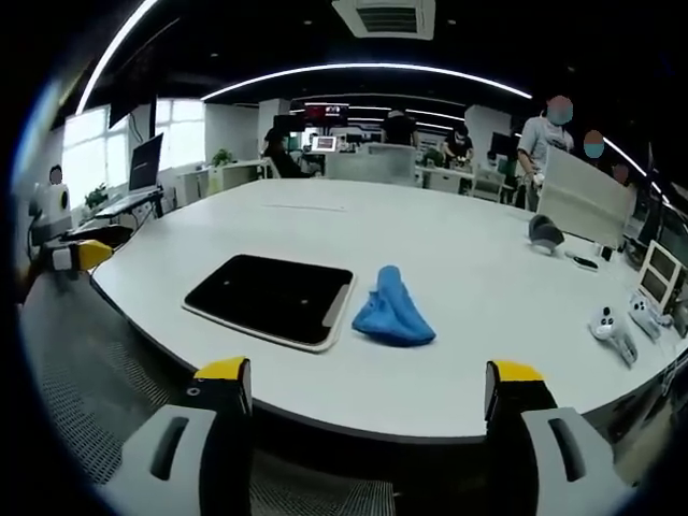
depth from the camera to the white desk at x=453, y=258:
17in
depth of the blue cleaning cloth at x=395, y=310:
10in
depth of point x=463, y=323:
10in
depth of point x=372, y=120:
210in
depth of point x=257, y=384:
7in
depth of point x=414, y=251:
18in
